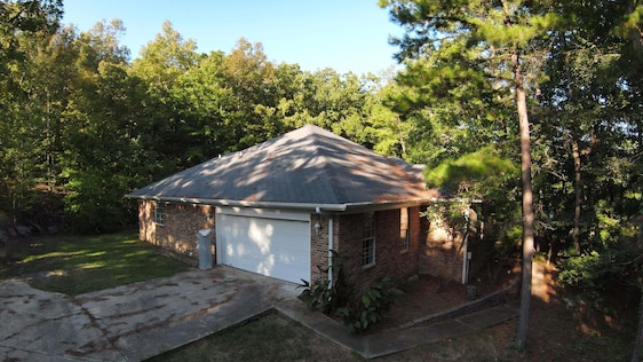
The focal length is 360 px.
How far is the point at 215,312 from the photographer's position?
304 inches

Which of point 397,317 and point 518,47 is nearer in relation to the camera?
point 518,47

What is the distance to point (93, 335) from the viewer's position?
6547 mm

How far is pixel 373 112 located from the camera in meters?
25.2

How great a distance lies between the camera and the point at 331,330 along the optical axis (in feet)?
22.8

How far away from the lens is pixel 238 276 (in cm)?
1042

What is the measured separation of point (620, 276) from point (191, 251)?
42.7ft

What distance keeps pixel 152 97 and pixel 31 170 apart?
26.0 ft

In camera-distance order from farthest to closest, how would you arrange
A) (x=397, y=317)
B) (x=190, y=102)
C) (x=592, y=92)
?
(x=190, y=102) → (x=592, y=92) → (x=397, y=317)

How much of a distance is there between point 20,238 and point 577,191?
22751 mm

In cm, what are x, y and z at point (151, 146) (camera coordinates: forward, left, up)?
(2268, 1079, 221)

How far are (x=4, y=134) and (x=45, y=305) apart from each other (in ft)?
37.1

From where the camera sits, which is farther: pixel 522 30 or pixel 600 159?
pixel 600 159

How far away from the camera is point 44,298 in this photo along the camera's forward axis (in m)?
8.47

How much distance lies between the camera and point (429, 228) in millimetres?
11687

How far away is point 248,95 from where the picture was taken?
27821 millimetres

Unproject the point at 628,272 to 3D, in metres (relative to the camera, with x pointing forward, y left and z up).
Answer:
(9.43, -8.10, -2.40)

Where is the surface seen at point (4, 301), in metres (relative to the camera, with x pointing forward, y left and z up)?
(8.21, 7.34, -2.79)

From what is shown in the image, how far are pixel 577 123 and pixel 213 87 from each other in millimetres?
21697

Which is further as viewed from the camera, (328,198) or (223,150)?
(223,150)

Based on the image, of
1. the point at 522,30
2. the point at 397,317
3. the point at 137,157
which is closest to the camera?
the point at 522,30

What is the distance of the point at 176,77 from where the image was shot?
2812 cm

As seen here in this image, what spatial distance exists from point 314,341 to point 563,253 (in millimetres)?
8199
